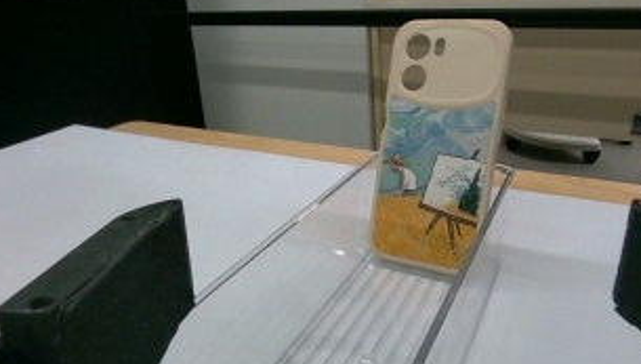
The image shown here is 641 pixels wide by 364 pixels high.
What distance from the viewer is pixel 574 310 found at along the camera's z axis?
10.27 inches

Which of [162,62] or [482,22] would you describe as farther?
[162,62]

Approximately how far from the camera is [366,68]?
1561mm

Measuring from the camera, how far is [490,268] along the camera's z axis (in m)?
0.301

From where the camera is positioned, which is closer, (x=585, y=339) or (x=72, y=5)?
(x=585, y=339)

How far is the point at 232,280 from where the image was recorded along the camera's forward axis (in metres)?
0.247

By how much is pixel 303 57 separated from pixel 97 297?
1664 millimetres

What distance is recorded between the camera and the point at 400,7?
55.19 inches

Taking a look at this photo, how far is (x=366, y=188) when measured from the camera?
33.0 centimetres

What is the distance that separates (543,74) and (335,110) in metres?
0.719

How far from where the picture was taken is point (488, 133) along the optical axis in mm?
283

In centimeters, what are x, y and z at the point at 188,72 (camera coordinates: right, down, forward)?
(-46.2, -38.6, 165.9)

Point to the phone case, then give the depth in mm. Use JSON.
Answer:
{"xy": [442, 146], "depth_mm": 298}

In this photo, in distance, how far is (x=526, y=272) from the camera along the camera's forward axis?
0.299 metres

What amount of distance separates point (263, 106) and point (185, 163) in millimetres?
1335

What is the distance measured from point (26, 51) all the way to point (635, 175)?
2.189 metres

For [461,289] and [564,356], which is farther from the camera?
[564,356]

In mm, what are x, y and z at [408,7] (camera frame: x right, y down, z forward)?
(273, -536, 1386)
